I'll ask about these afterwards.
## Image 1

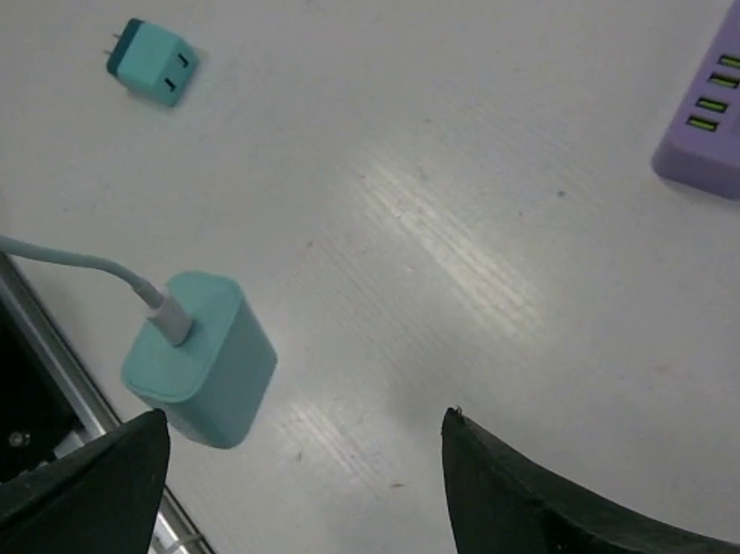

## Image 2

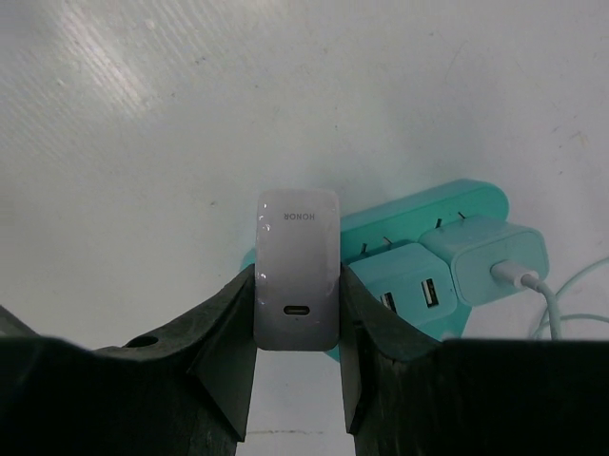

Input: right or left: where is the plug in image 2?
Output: Right.
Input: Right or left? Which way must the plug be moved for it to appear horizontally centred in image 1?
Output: Right.
